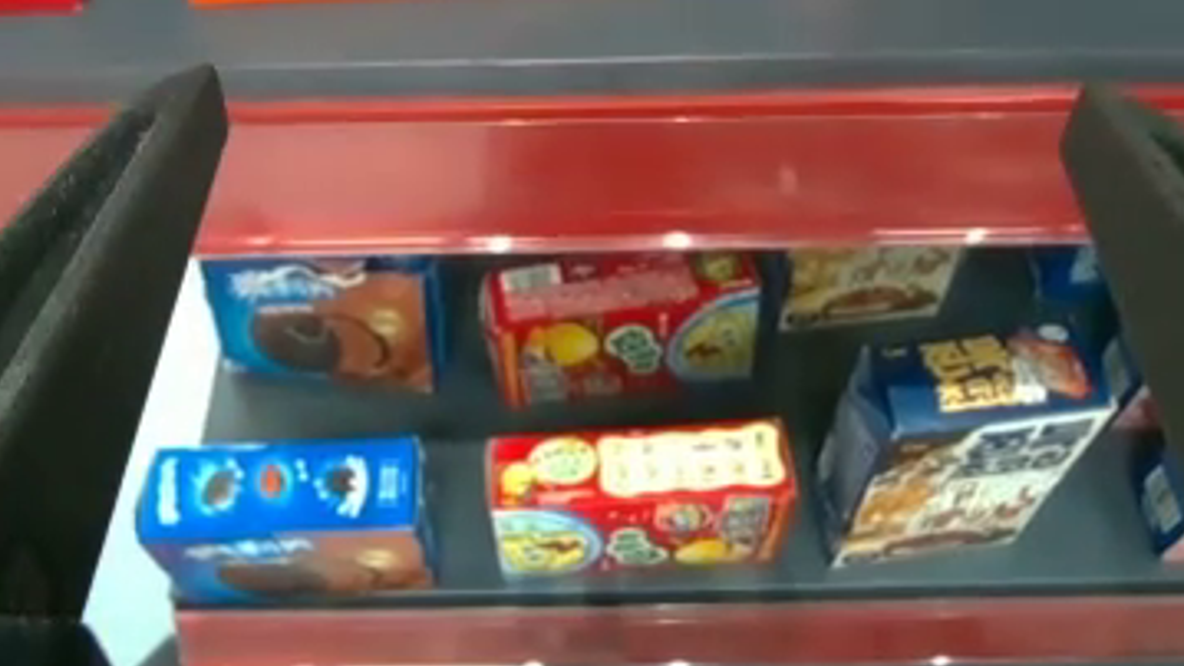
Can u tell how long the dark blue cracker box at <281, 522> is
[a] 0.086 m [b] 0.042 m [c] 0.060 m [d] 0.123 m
d
